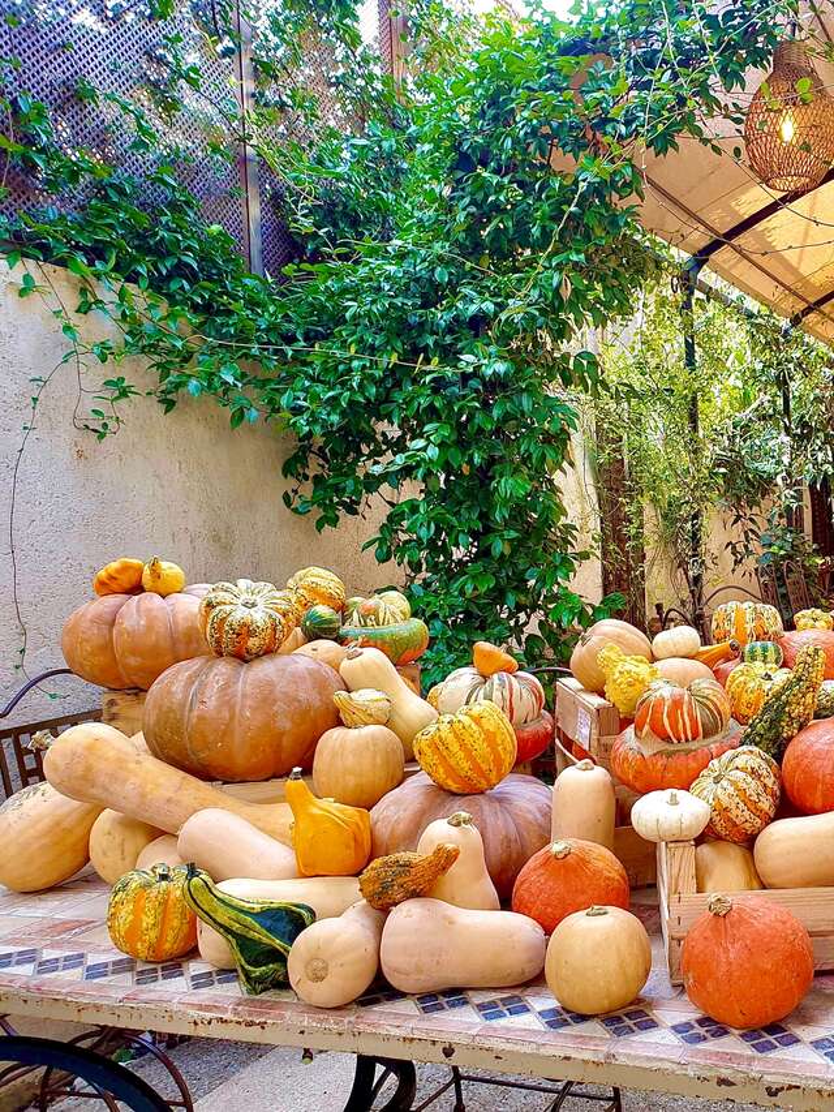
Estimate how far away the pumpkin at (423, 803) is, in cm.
164.0
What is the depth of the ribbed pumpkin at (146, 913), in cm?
145.8
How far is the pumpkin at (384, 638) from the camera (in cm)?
257.8
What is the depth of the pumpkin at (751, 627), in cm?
219.5
